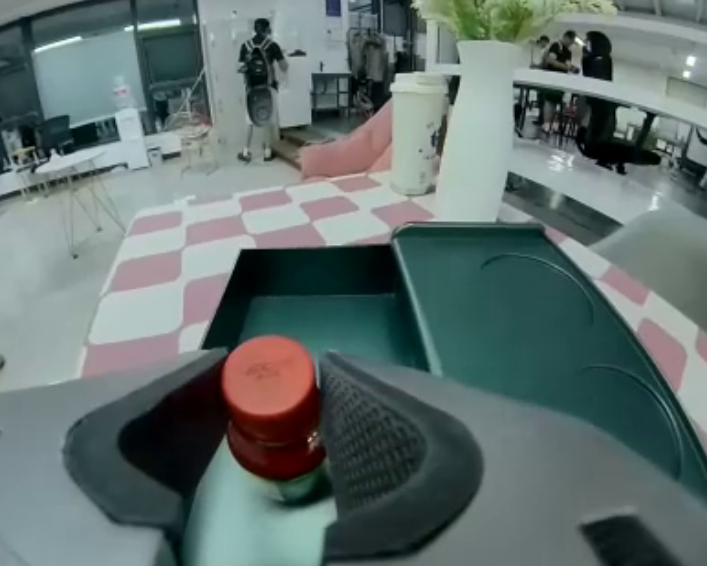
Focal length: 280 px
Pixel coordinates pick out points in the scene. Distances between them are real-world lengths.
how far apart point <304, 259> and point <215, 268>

A straight line from point <304, 259> to point <215, 268> would be 121 millimeters long.

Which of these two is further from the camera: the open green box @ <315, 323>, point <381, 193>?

In this photo, of the open green box @ <315, 323> and point <381, 193>, the more distant one is point <381, 193>.

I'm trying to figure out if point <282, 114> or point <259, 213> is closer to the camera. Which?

Depth-wise, of point <282, 114> and point <259, 213>, the nearer is point <259, 213>.

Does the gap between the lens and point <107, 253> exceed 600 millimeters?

yes

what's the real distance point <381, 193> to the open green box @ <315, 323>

Measured in 3D, the distance from point <381, 193> to the open green box @ <315, 323> is 303 millimeters.

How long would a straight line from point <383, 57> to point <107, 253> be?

A string stretched from point <383, 57> to point <107, 253> would measure 4960 millimeters.

